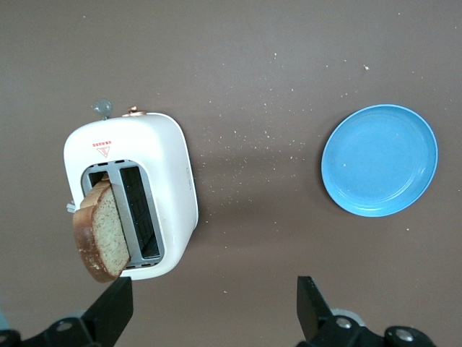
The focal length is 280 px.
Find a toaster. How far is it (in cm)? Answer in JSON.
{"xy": [138, 148], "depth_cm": 33.9}
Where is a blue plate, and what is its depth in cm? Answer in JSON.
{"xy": [380, 155], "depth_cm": 49.3}
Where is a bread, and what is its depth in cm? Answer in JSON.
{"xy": [98, 231], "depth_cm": 30.6}
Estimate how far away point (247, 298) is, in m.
0.574
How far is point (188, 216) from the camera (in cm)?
42.7
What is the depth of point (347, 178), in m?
0.503
